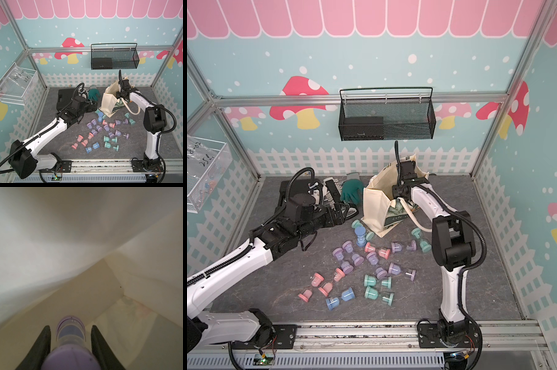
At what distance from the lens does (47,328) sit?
0.079m

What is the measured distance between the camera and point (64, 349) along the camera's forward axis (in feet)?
0.199

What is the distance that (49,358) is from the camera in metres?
0.058

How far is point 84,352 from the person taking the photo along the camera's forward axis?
6.2cm

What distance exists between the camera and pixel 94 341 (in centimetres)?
7.6

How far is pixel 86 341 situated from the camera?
0.085m

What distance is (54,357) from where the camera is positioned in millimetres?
57

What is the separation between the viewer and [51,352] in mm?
59
